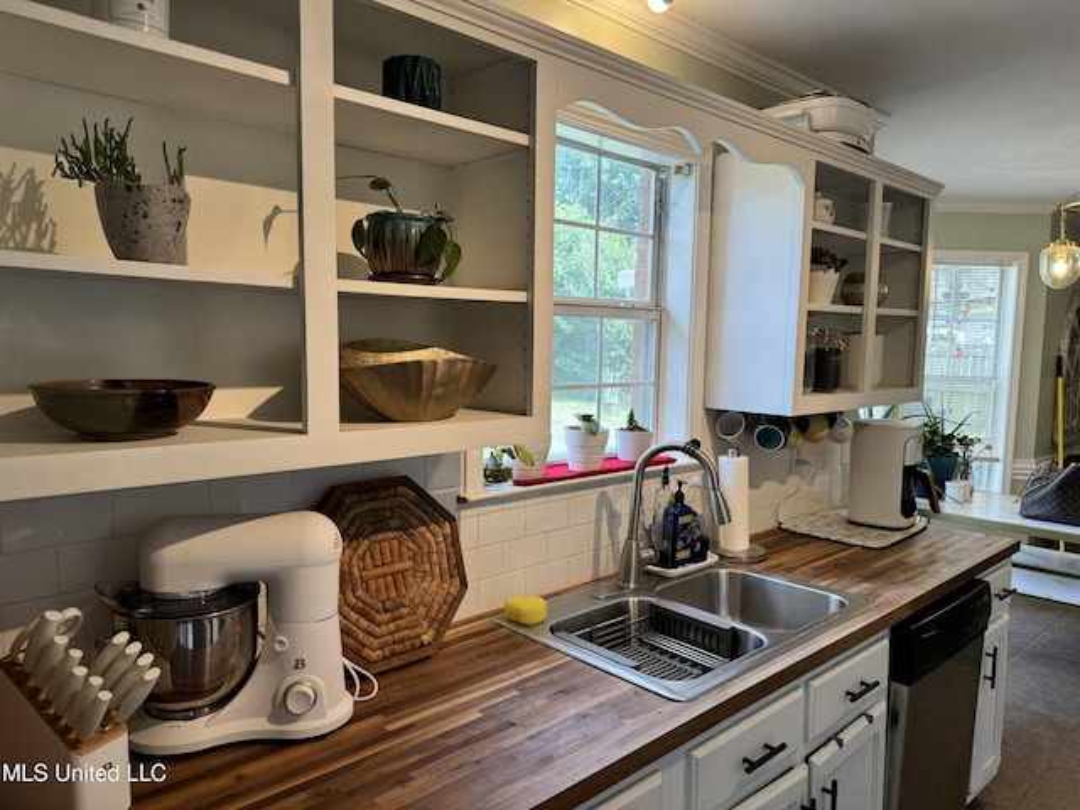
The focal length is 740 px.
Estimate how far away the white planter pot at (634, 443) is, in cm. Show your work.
Edge pixels: (615, 443), (652, 443)
Physical span: about 11.4 cm
Apparent span = 652 - 615 = 37 px
Depth = focal length * physical span / apparent span = 740 * 11.4 / 37 = 228.0 cm
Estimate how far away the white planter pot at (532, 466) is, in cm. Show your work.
Edge pixels: (531, 442), (531, 482)
Physical span: about 10.3 cm
Apparent span = 482 - 442 = 40 px
Depth = focal length * physical span / apparent span = 740 * 10.3 / 40 = 190.6 cm
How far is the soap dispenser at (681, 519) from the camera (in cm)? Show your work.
Edge pixels: (683, 481), (674, 568)
Physical span: about 24.7 cm
Apparent span = sqrt((683 - 674)^2 + (568 - 481)^2) = 87 px
Depth = focal length * physical span / apparent span = 740 * 24.7 / 87 = 210.1 cm
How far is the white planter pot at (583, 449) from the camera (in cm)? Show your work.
Edge pixels: (579, 425), (579, 472)
Physical span: about 13.4 cm
Apparent span = 472 - 425 = 47 px
Depth = focal length * physical span / apparent span = 740 * 13.4 / 47 = 211.0 cm
